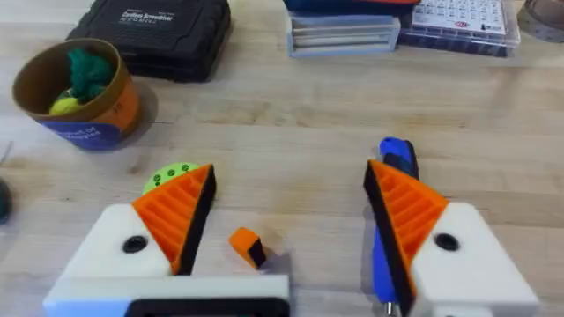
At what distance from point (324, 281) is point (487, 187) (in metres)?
0.247

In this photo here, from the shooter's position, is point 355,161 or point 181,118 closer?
point 355,161

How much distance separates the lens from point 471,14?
53.9cm

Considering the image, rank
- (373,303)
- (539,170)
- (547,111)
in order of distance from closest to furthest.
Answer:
(373,303) < (539,170) < (547,111)

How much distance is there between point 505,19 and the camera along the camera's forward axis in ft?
1.741

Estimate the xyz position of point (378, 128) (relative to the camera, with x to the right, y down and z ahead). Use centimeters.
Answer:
(13.6, -3.8, 47.5)

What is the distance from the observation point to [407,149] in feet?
1.355

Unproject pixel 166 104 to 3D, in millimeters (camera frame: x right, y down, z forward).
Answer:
(-189, -79, 512)

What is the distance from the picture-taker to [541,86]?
1.648ft

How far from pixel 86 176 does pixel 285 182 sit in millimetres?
279

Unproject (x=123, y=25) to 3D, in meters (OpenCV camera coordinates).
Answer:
(-0.261, -0.207, 0.518)

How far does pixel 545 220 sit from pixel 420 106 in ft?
0.705

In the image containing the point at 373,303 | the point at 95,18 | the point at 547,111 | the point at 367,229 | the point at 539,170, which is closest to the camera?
the point at 373,303

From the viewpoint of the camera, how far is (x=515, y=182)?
42.3cm

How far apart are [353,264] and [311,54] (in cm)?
35.0

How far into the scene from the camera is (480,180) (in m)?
0.426

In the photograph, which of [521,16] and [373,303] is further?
[521,16]

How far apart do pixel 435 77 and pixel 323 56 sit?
0.608 feet

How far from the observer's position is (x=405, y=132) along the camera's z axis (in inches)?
18.45

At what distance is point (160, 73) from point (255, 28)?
192mm

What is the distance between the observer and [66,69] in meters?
0.469

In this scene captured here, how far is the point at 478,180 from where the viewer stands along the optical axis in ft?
1.401

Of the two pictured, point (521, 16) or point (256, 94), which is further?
point (521, 16)
